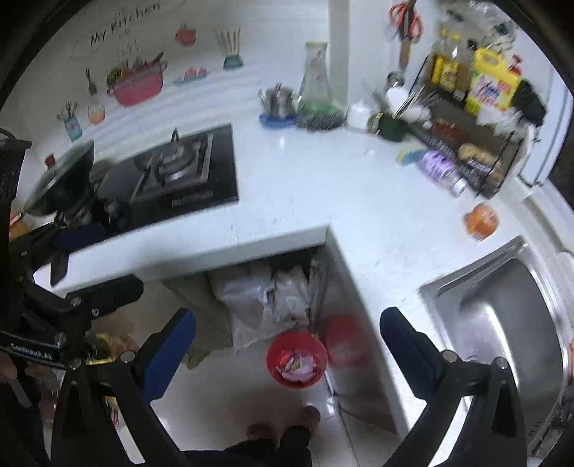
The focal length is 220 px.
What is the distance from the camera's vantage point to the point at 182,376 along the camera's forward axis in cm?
83.8

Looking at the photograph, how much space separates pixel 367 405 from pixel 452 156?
0.64 metres

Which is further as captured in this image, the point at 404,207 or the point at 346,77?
the point at 346,77

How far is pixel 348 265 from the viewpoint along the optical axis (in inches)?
11.18

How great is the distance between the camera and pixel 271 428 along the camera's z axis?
695 millimetres

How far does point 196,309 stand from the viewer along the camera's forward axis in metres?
0.54

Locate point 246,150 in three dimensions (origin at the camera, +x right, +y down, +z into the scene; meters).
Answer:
(-0.105, -0.235, 0.492)

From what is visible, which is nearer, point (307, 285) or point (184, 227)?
point (184, 227)

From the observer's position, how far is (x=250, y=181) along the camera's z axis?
41.0cm

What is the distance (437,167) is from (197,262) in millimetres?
516

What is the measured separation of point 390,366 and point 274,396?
81.6 cm

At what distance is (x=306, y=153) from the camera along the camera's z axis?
1.541 ft

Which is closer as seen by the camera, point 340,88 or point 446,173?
point 446,173

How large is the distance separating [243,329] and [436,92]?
1.10 metres

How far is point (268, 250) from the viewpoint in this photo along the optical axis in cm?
35.0

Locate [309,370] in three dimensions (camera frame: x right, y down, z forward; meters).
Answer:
(0.085, 0.530, 0.819)

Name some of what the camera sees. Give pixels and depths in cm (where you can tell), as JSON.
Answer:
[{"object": "kettle", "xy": [278, 101], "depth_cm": 51.8}, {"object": "steel sink", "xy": [502, 323]}, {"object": "white L-shaped counter", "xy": [323, 194], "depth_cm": 37.6}, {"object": "gas hob", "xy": [179, 172], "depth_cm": 43.2}, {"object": "orange cup", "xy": [481, 221]}]

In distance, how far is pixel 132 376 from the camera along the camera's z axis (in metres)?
0.05
